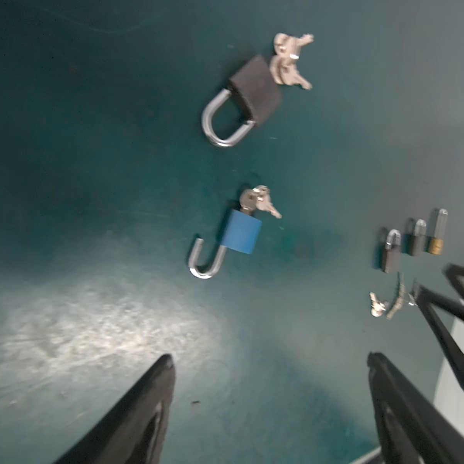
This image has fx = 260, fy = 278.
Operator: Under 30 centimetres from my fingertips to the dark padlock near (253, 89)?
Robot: yes
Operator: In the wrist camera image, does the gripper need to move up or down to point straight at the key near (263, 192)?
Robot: up
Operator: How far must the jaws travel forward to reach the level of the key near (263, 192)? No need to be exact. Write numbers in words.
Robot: twelve centimetres
